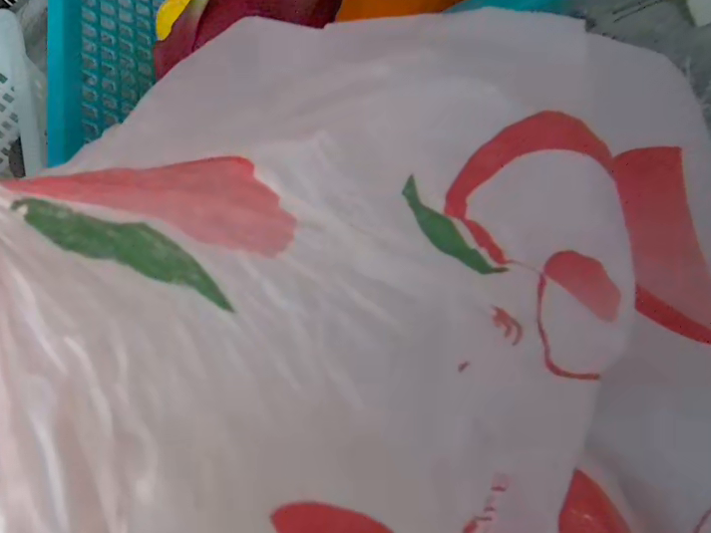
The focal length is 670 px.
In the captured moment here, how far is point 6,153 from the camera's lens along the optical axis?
48.3 centimetres

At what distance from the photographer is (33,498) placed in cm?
8.1

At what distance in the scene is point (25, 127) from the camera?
36.3cm

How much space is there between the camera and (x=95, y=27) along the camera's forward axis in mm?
385

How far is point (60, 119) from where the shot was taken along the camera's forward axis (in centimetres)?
34.7

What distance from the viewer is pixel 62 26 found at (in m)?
0.366
